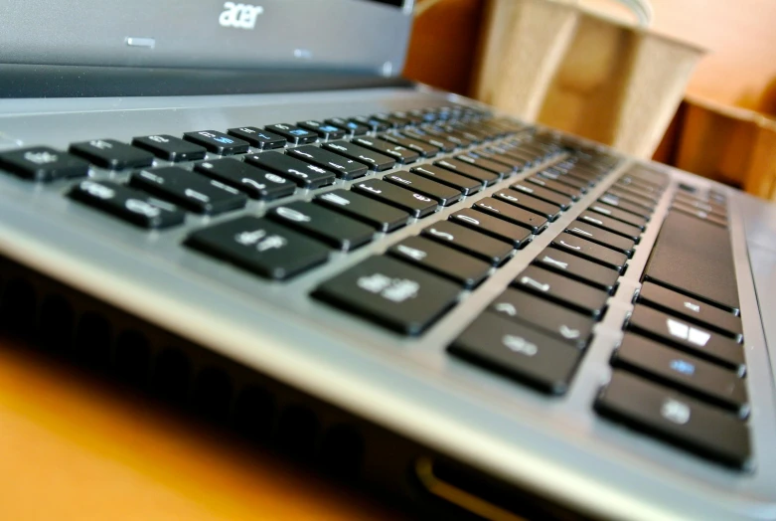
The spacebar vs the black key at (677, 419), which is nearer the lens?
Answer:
black key
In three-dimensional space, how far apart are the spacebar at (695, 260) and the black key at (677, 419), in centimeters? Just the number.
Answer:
6.7
